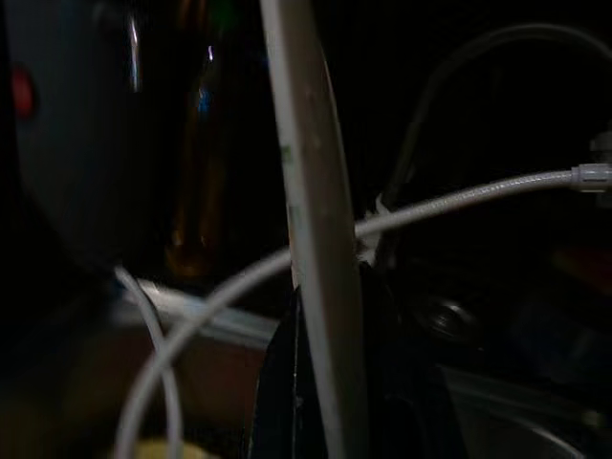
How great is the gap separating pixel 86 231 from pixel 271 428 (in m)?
0.377

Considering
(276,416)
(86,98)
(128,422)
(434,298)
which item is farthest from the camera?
(434,298)

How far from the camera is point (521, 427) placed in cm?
38.1

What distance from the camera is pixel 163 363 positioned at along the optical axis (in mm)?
264

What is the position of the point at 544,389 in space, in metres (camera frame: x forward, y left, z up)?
(0.410, -0.252, -0.176)

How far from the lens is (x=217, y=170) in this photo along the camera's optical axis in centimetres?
40.1

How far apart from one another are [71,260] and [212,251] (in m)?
0.139

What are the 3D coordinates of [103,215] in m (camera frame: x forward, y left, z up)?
(0.374, 0.199, 0.008)

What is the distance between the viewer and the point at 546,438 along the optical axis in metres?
0.376

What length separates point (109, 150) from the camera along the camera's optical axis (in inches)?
13.84

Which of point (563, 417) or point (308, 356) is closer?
point (308, 356)

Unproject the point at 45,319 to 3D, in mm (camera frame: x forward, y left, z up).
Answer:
(347, 238, -87)

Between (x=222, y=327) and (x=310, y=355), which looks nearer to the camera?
(x=310, y=355)

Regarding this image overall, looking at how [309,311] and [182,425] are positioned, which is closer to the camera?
[309,311]

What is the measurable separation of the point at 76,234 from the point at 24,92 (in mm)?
131

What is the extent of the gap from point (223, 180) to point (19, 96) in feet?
0.607

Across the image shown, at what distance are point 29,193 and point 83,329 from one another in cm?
13.7

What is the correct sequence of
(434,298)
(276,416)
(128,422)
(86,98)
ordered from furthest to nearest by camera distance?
(434,298) → (86,98) → (128,422) → (276,416)

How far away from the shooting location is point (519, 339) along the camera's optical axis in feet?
1.427

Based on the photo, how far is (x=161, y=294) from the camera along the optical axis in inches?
16.56

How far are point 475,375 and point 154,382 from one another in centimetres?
32.6

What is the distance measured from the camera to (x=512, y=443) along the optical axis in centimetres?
37.8

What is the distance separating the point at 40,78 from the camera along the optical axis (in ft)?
1.042
